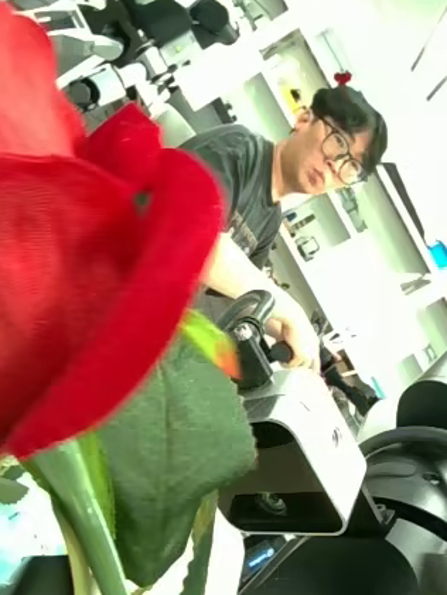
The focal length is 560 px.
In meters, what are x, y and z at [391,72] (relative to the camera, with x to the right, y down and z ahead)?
(1.647, -2.215, 5.349)

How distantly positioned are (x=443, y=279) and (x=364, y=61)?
2.284m

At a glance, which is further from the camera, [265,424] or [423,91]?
[423,91]

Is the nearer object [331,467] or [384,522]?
[331,467]

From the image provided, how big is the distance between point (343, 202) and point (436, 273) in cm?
115.3

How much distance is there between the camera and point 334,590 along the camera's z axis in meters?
0.155

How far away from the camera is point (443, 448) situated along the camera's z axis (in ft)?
0.651

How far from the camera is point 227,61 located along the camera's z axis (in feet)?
8.846

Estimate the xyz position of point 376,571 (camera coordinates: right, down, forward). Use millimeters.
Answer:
(44, 79, 156)

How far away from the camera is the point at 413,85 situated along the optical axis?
5.334 meters

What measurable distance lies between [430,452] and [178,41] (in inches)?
78.75

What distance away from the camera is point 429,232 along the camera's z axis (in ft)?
17.735

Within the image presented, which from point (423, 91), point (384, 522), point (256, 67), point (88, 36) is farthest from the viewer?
point (423, 91)

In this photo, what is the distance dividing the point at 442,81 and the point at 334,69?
1090 millimetres

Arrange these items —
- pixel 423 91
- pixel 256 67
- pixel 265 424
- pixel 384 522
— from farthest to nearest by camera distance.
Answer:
pixel 423 91
pixel 256 67
pixel 384 522
pixel 265 424

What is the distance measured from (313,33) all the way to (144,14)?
3.999m

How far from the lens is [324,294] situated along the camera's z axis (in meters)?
2.977

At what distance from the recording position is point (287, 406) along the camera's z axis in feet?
0.446

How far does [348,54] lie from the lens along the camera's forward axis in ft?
17.650

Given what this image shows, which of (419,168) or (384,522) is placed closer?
(384,522)

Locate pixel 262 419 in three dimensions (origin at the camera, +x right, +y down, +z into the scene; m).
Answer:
(0.009, 0.029, 0.132)

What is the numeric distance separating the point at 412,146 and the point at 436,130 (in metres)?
0.277

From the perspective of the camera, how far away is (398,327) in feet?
9.504
